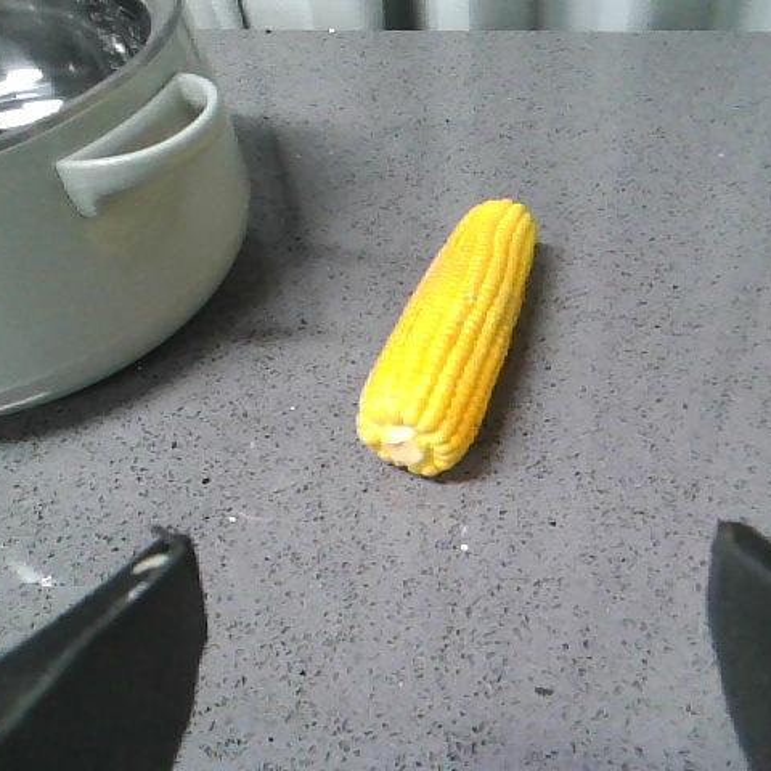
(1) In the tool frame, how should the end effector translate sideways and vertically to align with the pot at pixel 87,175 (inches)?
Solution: To center the pot at pixel 87,175 on the tool axis, the gripper moves 5.1 inches left and 1.4 inches up.
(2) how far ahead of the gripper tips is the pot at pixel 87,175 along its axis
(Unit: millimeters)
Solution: Looks like 198 millimeters.
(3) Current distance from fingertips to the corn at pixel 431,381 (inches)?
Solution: The fingertips are 7.6 inches from the corn at pixel 431,381.
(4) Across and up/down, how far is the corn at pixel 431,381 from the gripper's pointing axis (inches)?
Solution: The in-plane displacement from the gripper axis to the corn at pixel 431,381 amounts to 0.2 inches left and 1.7 inches down.
